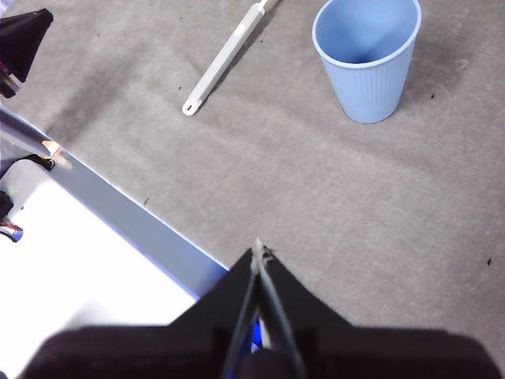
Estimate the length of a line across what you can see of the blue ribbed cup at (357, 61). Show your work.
Actual size: about 6.9 cm
Endpoints: (323, 61), (409, 61)
Size in the image = 409 - 323 = 86 px
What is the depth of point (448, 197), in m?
0.318
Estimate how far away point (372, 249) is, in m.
0.323
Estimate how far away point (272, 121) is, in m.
0.402
